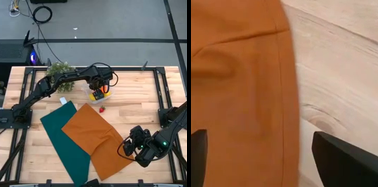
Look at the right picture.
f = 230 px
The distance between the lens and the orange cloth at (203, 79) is 0.232 meters.
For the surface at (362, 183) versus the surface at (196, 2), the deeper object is the surface at (196, 2).
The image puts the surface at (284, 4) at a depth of 0.246 meters.
